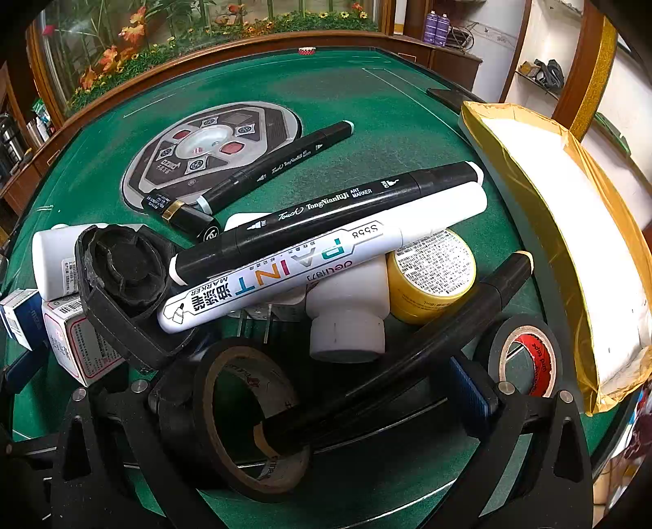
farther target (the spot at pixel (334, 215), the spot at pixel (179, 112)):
the spot at pixel (179, 112)
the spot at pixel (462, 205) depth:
8.6 cm
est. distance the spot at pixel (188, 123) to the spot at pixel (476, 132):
31.3 cm
